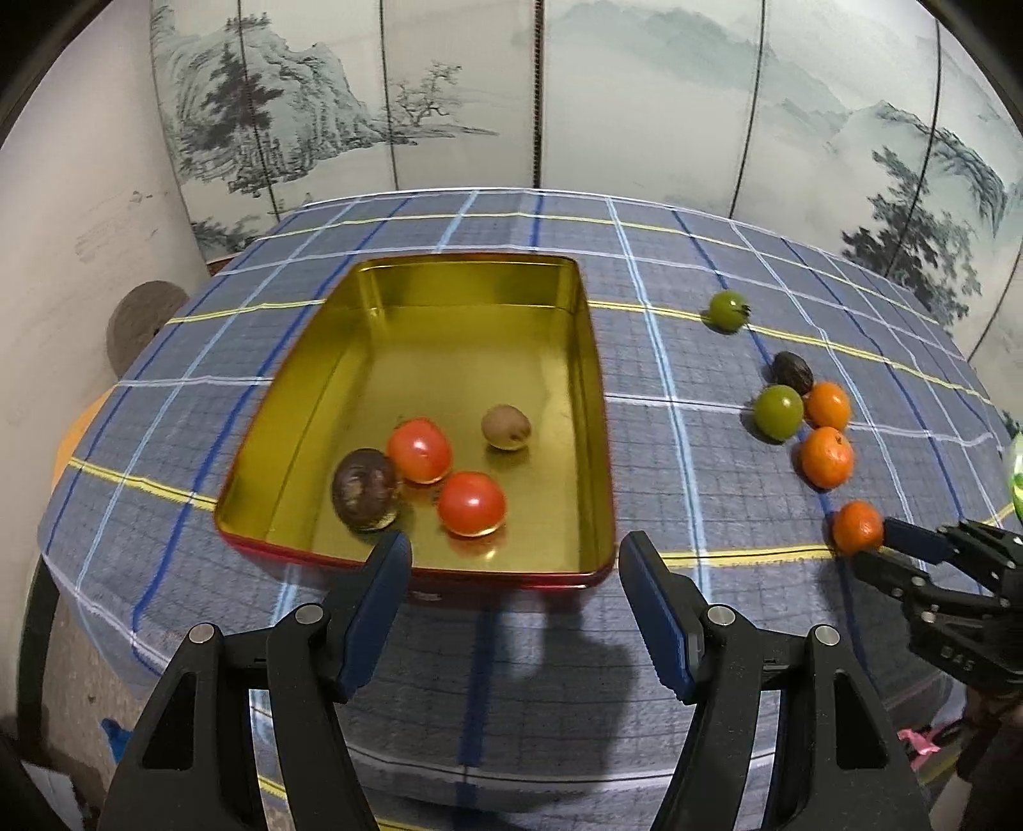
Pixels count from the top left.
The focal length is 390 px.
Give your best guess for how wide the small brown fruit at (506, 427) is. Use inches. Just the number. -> 1.1
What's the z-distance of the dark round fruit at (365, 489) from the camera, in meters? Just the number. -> 0.176
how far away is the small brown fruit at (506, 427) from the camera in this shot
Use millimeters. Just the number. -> 213
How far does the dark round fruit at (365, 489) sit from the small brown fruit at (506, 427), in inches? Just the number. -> 3.2
